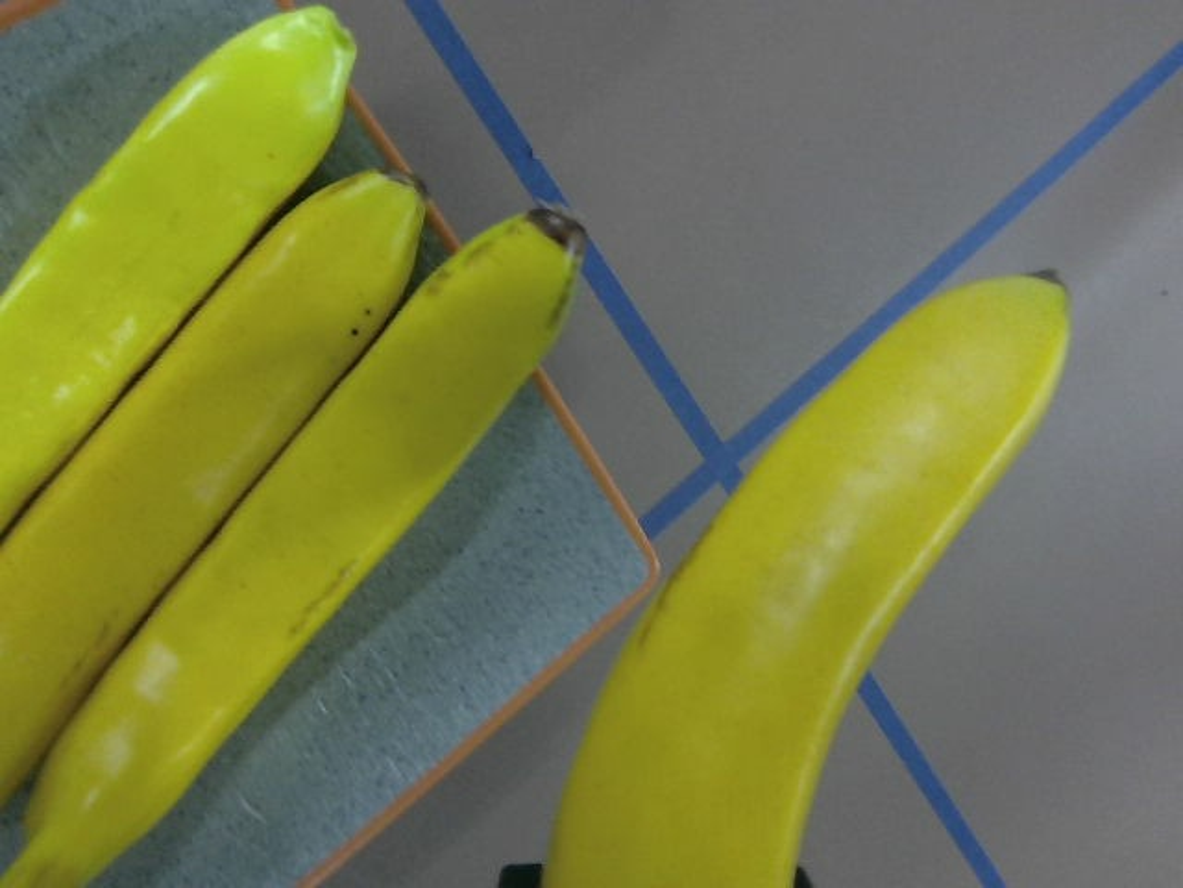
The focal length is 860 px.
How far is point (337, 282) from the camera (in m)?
0.20
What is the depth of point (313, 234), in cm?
20.0
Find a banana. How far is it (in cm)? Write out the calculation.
Position in the image: (736, 674)
Endpoints: (705, 534), (886, 631)
Apparent size = √((886 - 705)² + (631 - 534)²) = 205 px
True size ≈ 2.9 cm
Depth = focal length × true size / apparent size = 860 × 2.9 / 205 = 12.2 cm
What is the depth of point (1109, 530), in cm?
42.4
